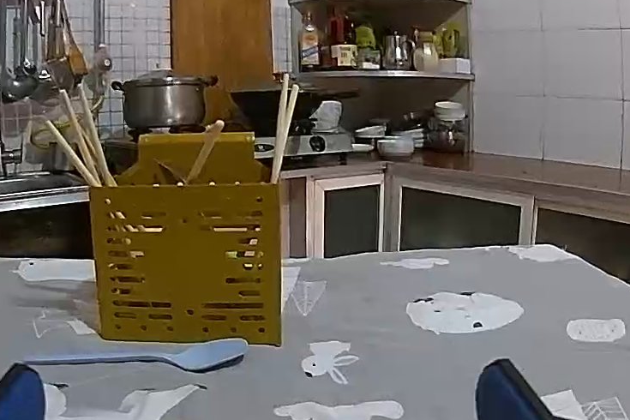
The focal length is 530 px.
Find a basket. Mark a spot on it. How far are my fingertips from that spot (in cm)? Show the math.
Where the fingertips would meet: at (262, 355), depth ≈ 12.9 cm
Basket: at (186, 260), depth ≈ 40.6 cm
Ahead = object depth - fingertip depth = 40.6 - 12.9 = 27.7 cm
Right of the fingertips ≈ -5.6 cm
Down from the fingertips ≈ 0.3 cm
Total distance = √(ahead² + right² + down²) = √(27.7² + (-5.6)² + 0.3²) = 28.3 cm
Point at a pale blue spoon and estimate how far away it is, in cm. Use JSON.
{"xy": [219, 352], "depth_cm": 38.1}
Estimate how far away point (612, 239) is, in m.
1.09
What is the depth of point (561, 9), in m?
1.58
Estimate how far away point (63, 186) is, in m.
1.27
